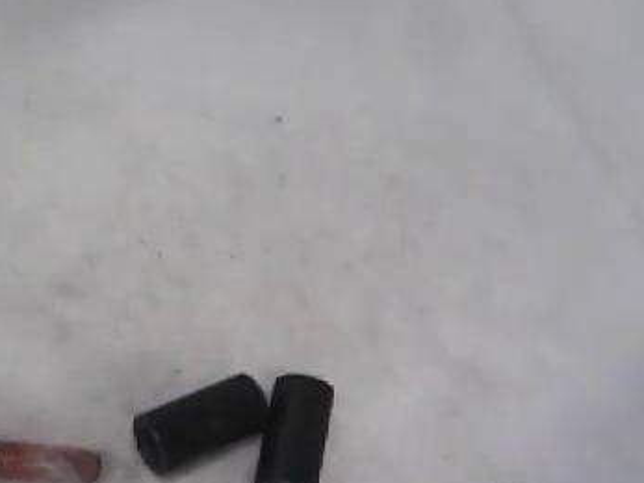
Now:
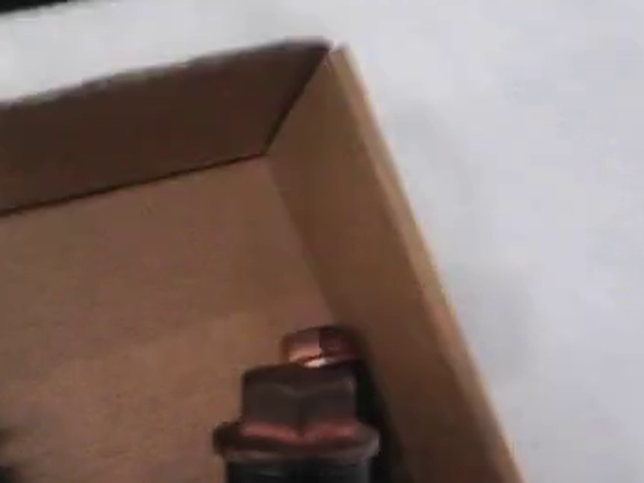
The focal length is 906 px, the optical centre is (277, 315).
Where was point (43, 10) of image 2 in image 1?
out of view
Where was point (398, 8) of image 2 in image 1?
out of view
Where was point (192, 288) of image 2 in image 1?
out of view
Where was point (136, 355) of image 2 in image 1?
out of view
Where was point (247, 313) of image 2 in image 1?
out of view
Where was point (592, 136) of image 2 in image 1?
out of view
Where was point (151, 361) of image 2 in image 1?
out of view
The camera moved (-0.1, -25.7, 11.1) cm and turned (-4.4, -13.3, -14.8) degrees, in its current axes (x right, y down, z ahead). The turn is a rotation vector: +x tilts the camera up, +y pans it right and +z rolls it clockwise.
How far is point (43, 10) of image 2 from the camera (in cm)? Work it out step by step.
In image 1: out of view, so can't triangulate
Depth by eye ≈ 22.0 cm
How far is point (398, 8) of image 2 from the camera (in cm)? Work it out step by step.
In image 1: out of view, so can't triangulate
Depth by eye ≈ 24.6 cm
